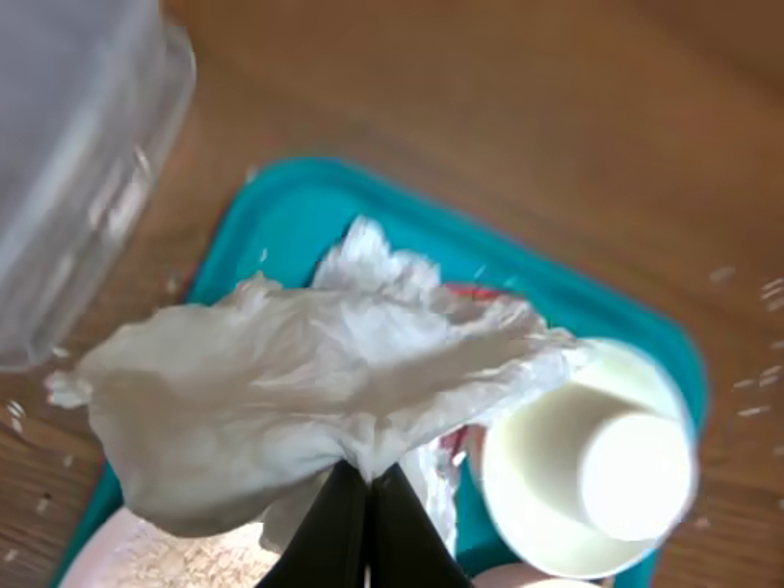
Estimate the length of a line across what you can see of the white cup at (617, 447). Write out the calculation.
Actual size ≈ 11.6 cm
Endpoints: (507, 542), (678, 397)
Size in pixels = √((678 - 507)² + (542 - 397)²) = 224 px
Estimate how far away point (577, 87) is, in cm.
33.0
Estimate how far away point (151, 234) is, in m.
0.273
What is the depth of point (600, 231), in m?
0.330
